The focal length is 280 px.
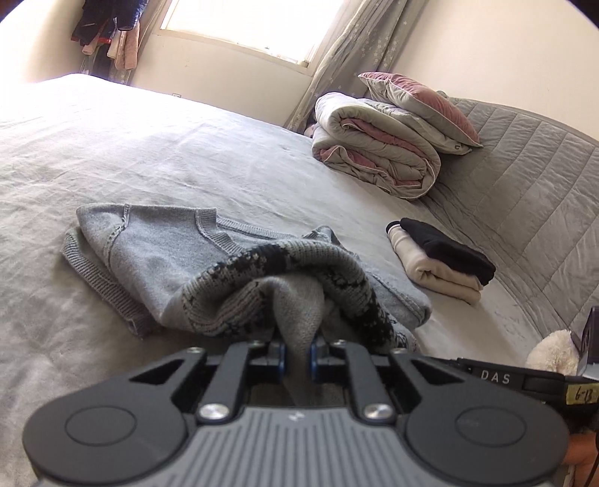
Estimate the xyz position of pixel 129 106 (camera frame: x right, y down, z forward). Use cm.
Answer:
(-55.3, -52.6, 70.1)

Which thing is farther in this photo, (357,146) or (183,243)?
(357,146)

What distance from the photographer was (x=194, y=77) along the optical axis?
1.824 meters

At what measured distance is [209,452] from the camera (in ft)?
0.158

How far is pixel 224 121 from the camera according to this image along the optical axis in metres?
0.926

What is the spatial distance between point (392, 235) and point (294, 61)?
2.185m

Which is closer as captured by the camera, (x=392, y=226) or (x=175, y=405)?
(x=175, y=405)

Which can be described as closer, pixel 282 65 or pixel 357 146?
pixel 357 146

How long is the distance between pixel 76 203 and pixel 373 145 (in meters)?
0.913

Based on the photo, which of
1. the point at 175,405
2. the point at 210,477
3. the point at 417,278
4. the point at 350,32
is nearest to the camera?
the point at 210,477

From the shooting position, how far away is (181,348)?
186 millimetres

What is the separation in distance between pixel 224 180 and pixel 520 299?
778 mm

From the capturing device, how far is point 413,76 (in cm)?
160.2

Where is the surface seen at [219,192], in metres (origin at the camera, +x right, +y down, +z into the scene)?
(-0.121, -0.114, 0.423)

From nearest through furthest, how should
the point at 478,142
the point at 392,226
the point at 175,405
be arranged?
the point at 175,405 < the point at 392,226 < the point at 478,142

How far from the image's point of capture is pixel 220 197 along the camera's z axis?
0.408 metres

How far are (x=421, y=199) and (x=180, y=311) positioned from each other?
1104mm

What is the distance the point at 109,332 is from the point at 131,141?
472mm

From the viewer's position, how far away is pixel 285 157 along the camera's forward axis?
2.591 feet

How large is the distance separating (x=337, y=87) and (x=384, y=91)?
1.122 meters

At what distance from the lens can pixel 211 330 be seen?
142 millimetres

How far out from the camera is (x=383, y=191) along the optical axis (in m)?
0.954

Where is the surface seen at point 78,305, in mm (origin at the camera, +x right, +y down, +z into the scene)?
(-169, 32, 168)
